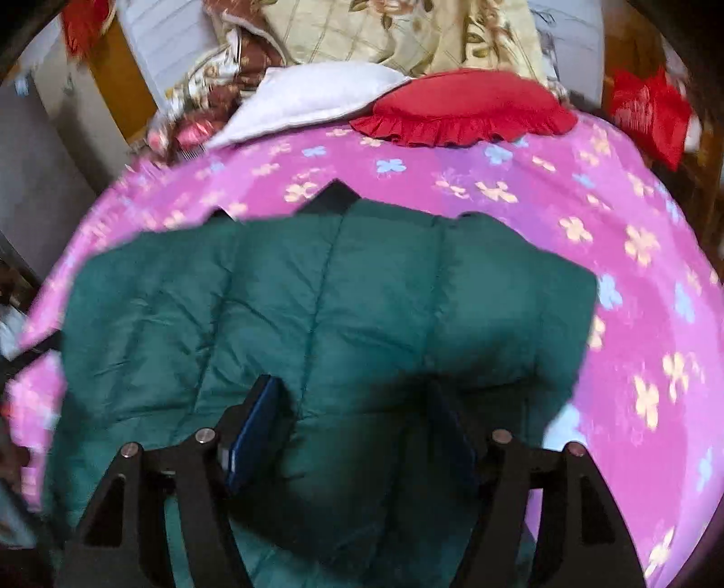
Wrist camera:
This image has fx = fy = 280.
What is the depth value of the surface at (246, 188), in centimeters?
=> about 34.6 centimeters
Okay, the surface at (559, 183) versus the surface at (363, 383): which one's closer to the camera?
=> the surface at (363, 383)
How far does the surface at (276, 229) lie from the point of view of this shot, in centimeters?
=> about 16.5 centimeters
